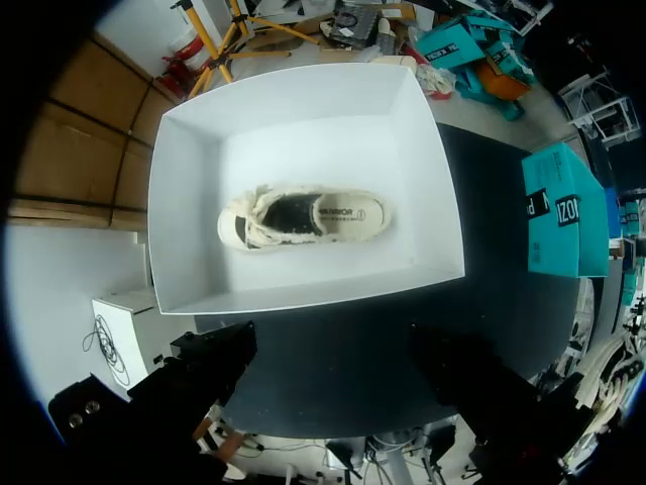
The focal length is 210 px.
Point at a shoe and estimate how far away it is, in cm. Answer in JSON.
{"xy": [267, 217], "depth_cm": 27.7}
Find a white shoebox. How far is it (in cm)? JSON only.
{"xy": [333, 125], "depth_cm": 34.0}
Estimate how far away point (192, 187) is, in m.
0.30
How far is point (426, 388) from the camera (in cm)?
34.8
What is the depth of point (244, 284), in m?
0.34
